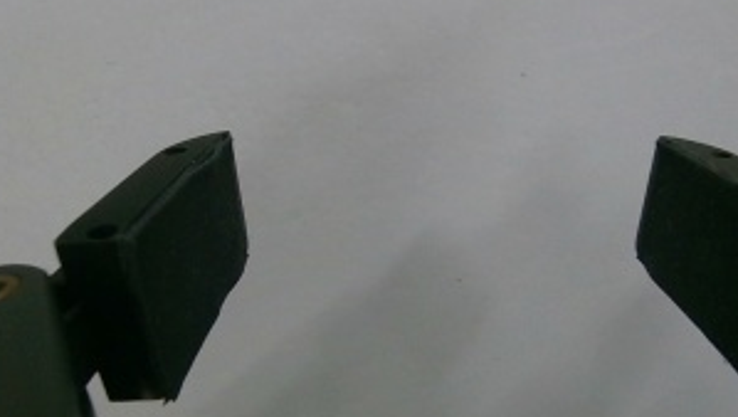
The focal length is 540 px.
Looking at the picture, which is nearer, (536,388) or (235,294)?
(536,388)

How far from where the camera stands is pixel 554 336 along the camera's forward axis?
0.128 metres

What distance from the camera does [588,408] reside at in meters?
0.121

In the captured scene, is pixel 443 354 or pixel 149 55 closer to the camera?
pixel 443 354

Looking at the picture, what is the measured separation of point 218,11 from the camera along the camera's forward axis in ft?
0.602

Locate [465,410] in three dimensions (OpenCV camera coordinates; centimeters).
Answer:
(2.3, 4.8, 12.5)

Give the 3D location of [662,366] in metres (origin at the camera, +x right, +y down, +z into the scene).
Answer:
(0.070, 0.038, 0.122)

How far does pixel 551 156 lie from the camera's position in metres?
0.146

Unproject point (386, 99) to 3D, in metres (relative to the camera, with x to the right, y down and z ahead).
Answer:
(0.005, -0.032, 0.161)

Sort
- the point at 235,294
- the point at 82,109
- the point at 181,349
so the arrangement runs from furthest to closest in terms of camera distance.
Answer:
1. the point at 82,109
2. the point at 235,294
3. the point at 181,349

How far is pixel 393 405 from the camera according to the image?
128 millimetres

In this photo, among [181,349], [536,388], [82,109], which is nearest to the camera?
[181,349]

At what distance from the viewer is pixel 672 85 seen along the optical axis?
149 millimetres

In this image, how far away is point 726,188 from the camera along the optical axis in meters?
0.079

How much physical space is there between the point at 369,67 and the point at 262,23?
0.041 m

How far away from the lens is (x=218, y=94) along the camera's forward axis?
0.170 meters

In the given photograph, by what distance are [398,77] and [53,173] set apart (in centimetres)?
10.7

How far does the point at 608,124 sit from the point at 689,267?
0.069 m

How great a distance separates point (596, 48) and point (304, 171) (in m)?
0.095

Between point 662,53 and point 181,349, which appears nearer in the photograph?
point 181,349

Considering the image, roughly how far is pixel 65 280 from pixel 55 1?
0.162 metres

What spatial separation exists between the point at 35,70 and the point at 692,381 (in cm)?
21.4

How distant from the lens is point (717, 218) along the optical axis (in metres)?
0.081
